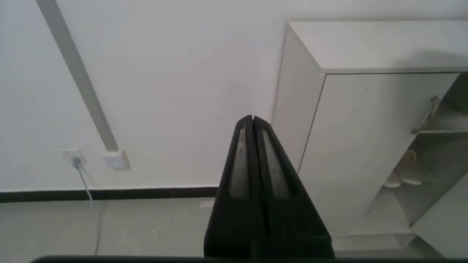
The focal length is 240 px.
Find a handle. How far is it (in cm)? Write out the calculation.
Pixel: (434, 102)
Opposite edges: (415, 134), (438, 97)
Size in pixels = sqrt((438 - 415)^2 + (134 - 97)^2) = 44 px
Actual size: about 8.1 cm
Depth = focal length * actual size / size in pixels = 240 * 8.1 / 44 = 44.2 cm
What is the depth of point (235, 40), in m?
0.607
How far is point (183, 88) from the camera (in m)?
0.691
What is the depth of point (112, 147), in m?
0.824
